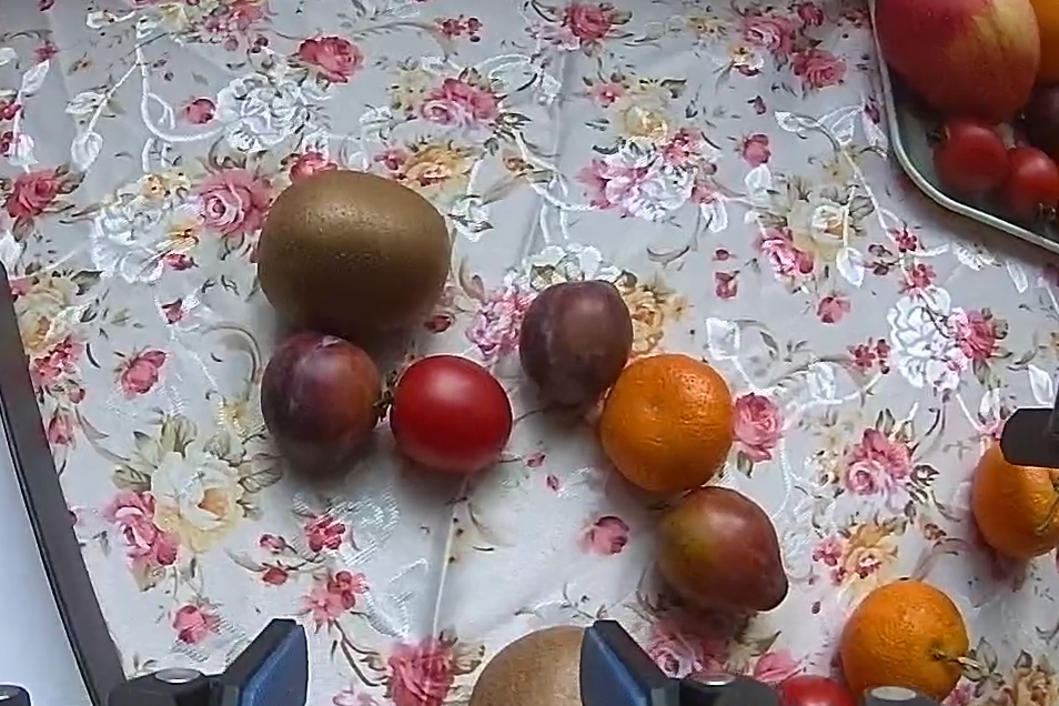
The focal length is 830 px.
Q: Pulling the kiwi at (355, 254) to centre it in the picture: is the leading edge its right or left side?
A: Right.
Q: A vertical line starts at the photo's centre and slides sideways. To reach a side edge without ever crossing the kiwi, which way should it slide, left or right?
A: Right.
Q: With a gradient filter shading the upper part of the frame, which of the red tomato at (447, 410) or the kiwi receives heavier shading?
A: The kiwi.
